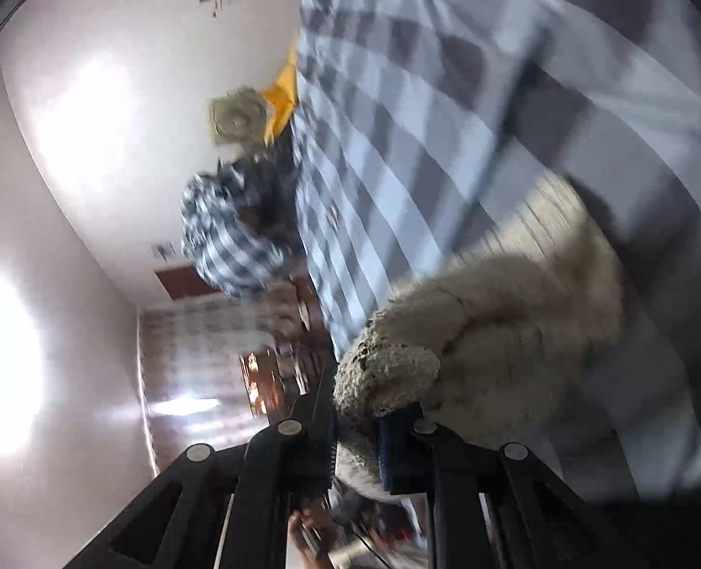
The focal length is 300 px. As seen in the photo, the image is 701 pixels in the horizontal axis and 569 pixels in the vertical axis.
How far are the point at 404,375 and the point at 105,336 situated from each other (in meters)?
3.71

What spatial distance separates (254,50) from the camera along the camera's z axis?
1.29m

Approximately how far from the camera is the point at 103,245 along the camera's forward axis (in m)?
2.21

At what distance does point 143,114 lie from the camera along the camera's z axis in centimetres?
138.2

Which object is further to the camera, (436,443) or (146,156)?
(146,156)

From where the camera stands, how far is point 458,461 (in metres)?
0.06

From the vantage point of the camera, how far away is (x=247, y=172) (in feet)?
4.52

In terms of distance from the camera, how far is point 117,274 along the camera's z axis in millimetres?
2628

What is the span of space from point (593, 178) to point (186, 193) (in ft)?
5.86

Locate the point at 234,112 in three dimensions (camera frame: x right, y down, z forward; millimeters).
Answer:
(-682, -1018, 1443)

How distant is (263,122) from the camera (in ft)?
5.25

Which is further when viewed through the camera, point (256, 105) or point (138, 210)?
point (138, 210)

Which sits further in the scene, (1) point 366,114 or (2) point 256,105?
(2) point 256,105

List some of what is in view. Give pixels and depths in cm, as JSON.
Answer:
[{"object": "bedspread", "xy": [404, 135], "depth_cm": 32.2}, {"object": "fan", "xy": [235, 118], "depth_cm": 148.4}]

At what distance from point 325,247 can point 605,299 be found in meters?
0.66

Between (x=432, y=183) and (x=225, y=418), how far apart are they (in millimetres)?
3567

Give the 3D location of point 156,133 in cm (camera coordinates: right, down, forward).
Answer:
(-134.6, -106.3, 155.3)

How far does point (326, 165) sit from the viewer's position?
623 millimetres
